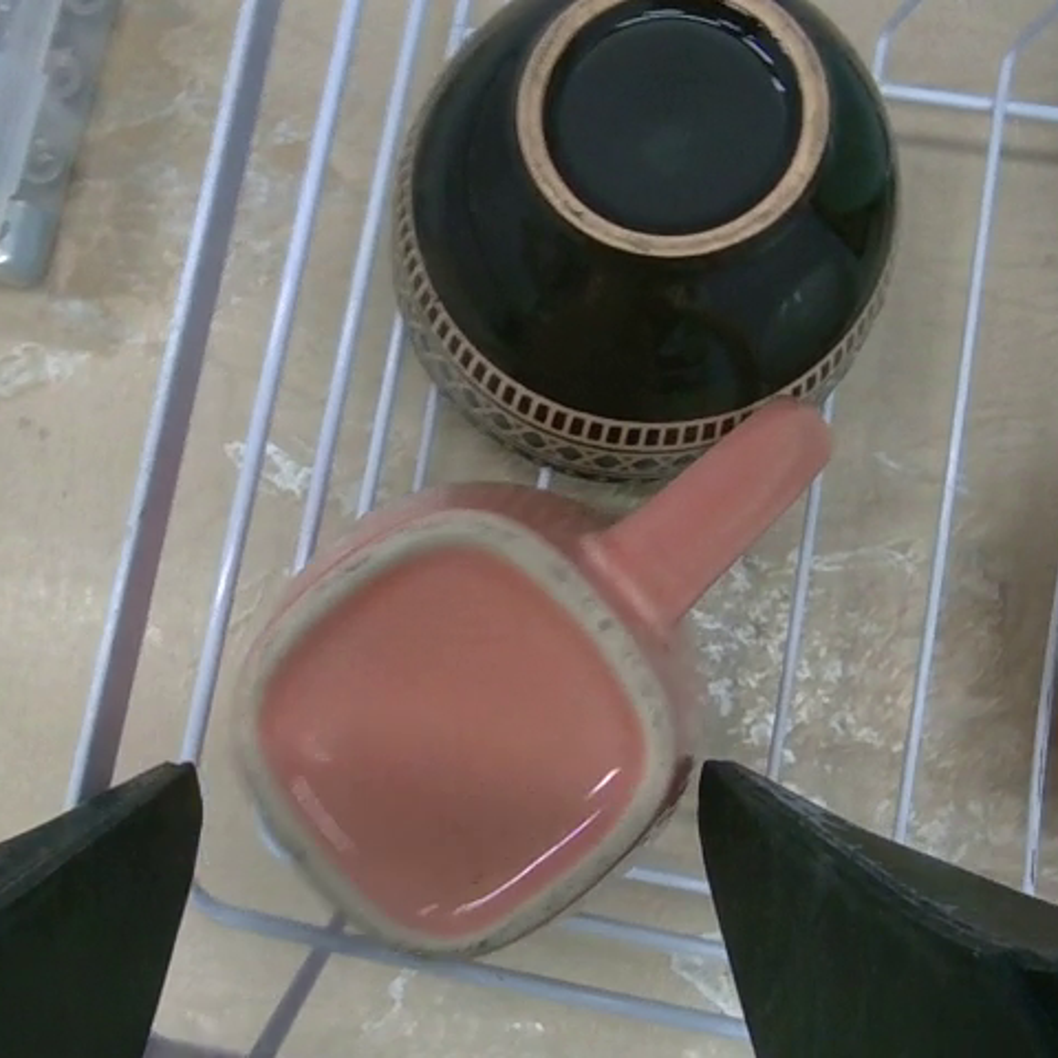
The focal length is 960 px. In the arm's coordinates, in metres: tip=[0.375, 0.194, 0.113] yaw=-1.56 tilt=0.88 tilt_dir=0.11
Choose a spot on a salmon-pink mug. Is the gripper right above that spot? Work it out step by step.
Salmon-pink mug: at (468, 682)
Where the gripper would land: (440, 777)
Gap right in the image ≈ 0.007 m
Gap up in the image ≈ 0.014 m
Image right, in the arm's axes = (cos(yaw), sin(yaw)) = (cos(-1.56), sin(-1.56)) = (0.011, -1.000)
Image up, in the arm's axes = (-sin(yaw), cos(yaw)) = (1.000, 0.011)
Move = gap right × image right + gap up × image up = 0.007 × (0.011, -1.000) + 0.014 × (1.000, 0.011) = (0.014, -0.007) m
New position = tip + move = (0.375, 0.194) + (0.014, -0.007) = (0.389, 0.187) m
Distance to move = √(0.014² + (-0.007)²) = 0.016 m
Lined up (within 0.02 m)? 0.016 < 0.02, so yes
